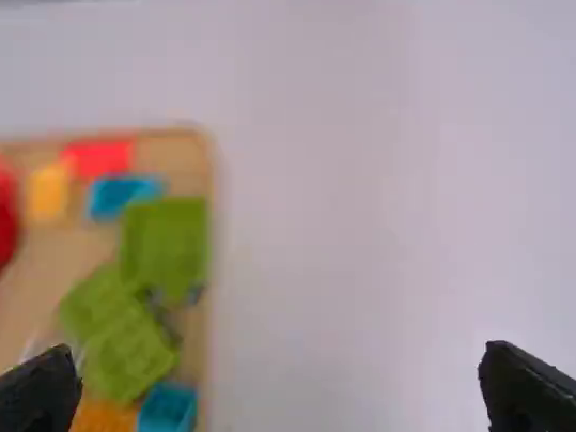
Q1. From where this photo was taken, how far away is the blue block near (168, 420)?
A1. About 27.1 cm from the camera.

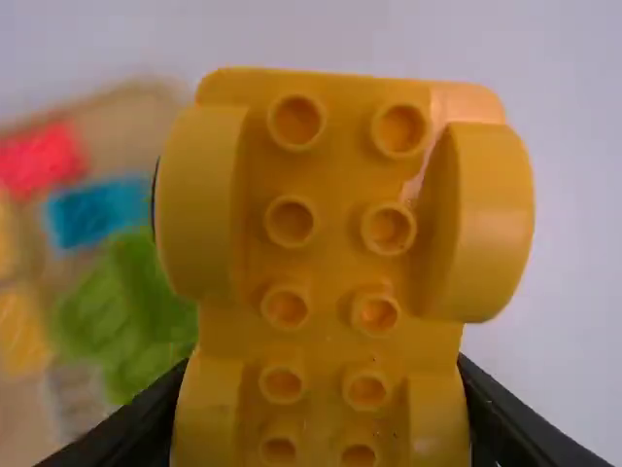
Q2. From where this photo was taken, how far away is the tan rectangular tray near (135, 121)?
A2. About 23.7 cm from the camera.

